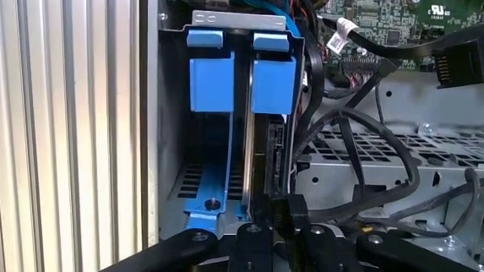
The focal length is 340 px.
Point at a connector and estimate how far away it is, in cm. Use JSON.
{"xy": [462, 63], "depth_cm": 10.8}
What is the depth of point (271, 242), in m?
0.105
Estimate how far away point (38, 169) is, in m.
0.325
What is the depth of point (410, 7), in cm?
29.0
